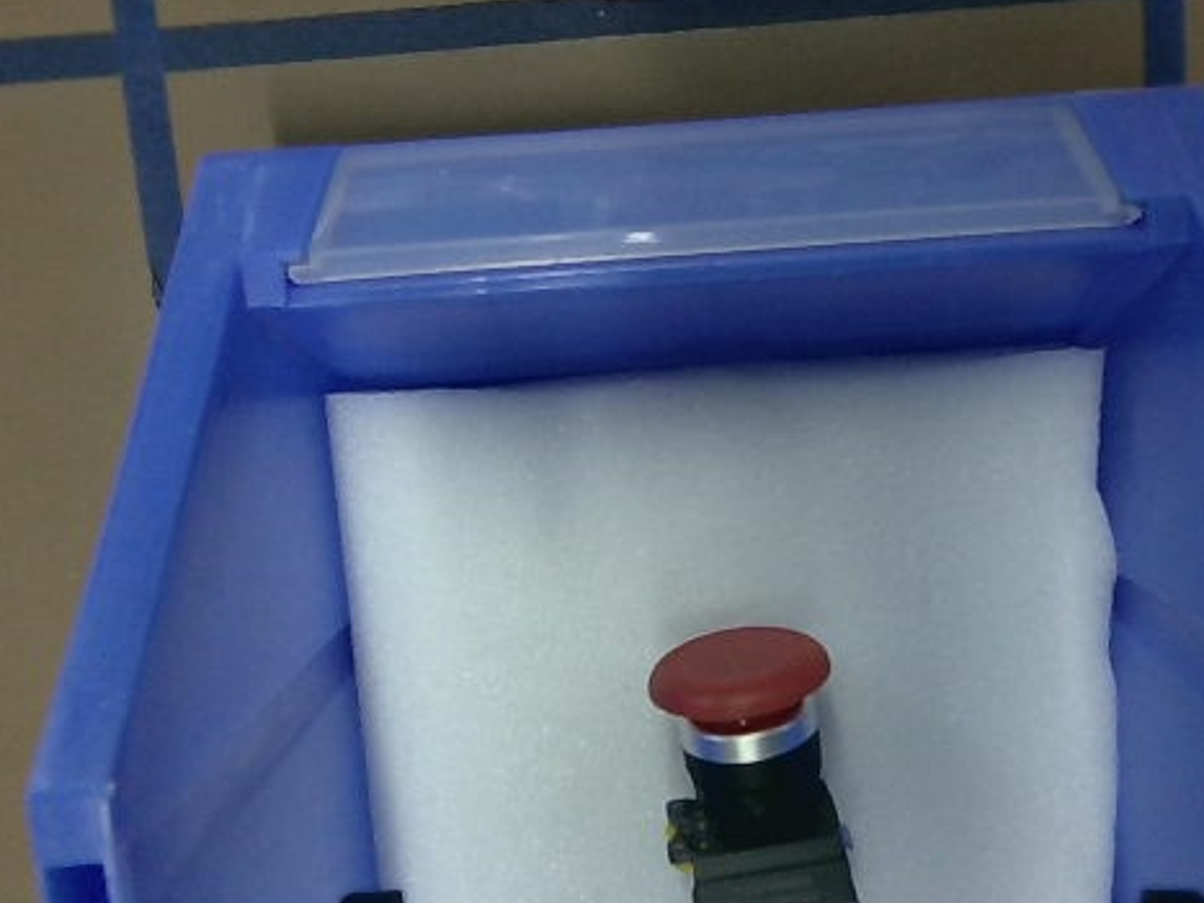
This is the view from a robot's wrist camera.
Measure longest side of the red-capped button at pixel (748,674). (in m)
0.037 metres
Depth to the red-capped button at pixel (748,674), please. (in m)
0.247 metres
